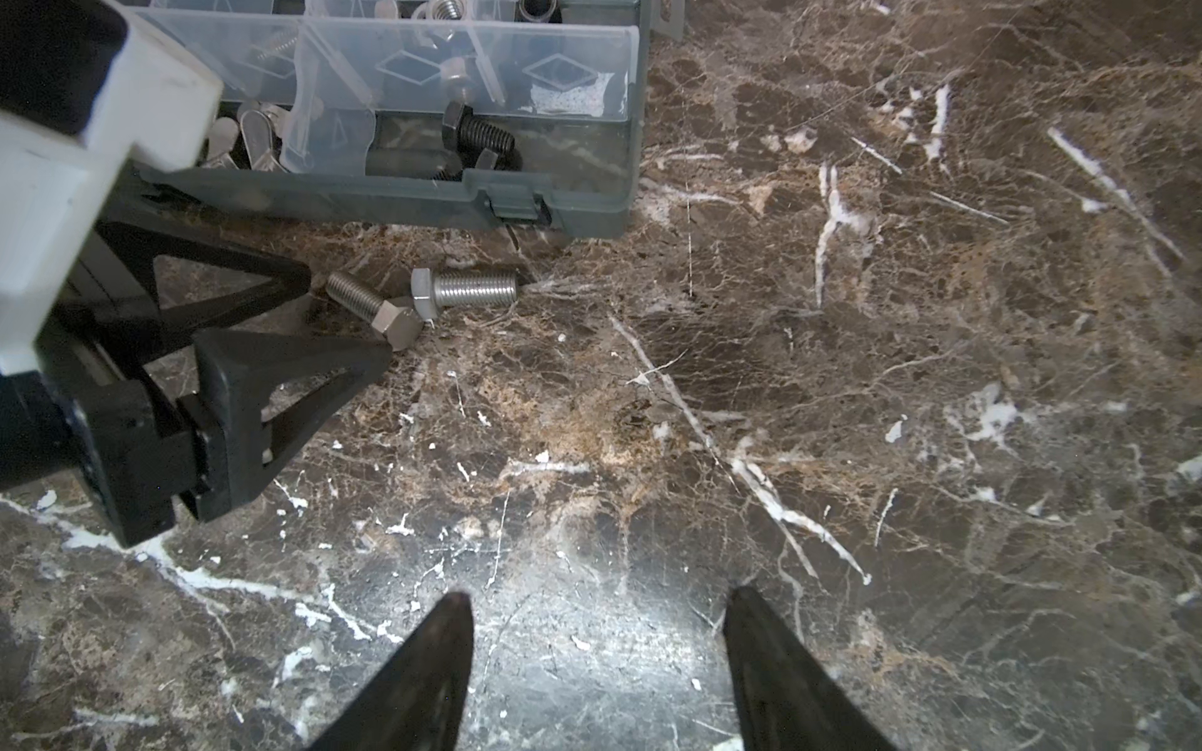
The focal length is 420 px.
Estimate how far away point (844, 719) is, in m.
0.06
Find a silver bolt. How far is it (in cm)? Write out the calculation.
Pixel: (440, 290)
Edge pixels: (412, 294), (516, 294)
Span in the image = 516 - 412 = 104 px
Physical span: about 5.0 cm
Distance = focal length * physical span / span in the image = 420 * 5.0 / 104 = 20.2 cm
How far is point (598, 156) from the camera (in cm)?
22.9
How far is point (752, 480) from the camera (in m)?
0.21
